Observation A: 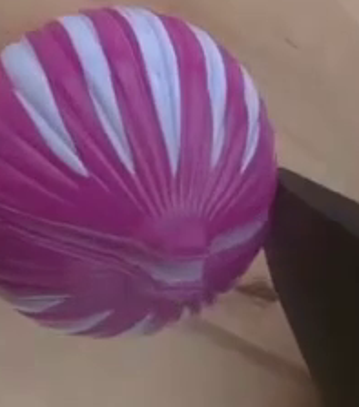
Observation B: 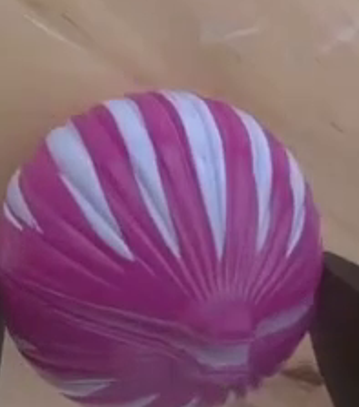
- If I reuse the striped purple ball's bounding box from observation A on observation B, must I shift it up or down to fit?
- Down.
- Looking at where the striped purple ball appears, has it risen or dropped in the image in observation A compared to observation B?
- Risen.
